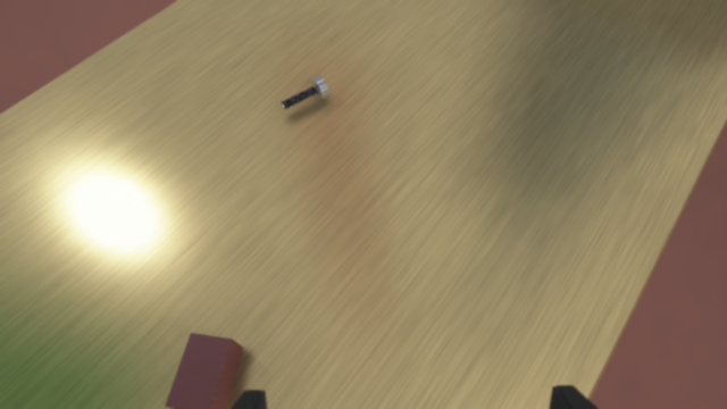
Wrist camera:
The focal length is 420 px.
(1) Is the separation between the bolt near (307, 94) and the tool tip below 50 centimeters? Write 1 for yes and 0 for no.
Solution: 1
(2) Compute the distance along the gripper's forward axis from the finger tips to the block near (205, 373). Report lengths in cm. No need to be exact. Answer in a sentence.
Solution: For the fingertips to be even with the block near (205, 373), the arm must advance 11 centimeters.
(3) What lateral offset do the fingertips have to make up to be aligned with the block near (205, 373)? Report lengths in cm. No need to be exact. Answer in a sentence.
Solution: Measured left/right from the fingertips, the block near (205, 373) sits 10 centimeters to the left.
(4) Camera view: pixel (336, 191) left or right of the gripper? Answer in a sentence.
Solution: To bring the tool in line with pixel (336, 191), nudge it left.
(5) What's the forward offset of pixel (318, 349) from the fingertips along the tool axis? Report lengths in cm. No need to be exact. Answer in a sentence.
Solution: Ignoring sideways offset, pixel (318, 349) is ahead of the fingertips along the approach axis by 14 centimeters.
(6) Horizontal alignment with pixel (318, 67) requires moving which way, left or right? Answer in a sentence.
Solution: To reach pixel (318, 67), the hand has to go left.
